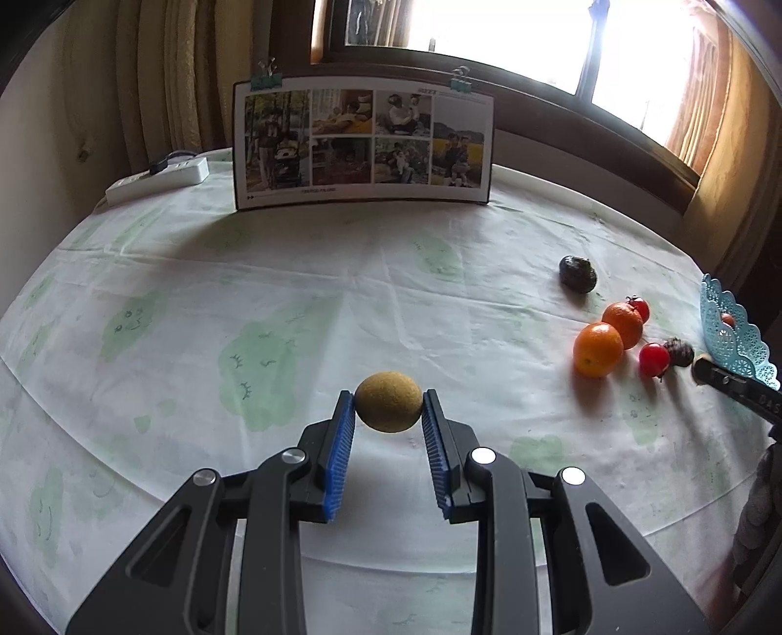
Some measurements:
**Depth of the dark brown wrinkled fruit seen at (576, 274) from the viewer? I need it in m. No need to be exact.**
0.23 m

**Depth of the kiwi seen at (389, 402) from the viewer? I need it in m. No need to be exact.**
0.11 m

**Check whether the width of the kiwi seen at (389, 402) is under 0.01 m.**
no

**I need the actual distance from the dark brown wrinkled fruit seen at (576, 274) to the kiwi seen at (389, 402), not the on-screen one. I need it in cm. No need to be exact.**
23 cm

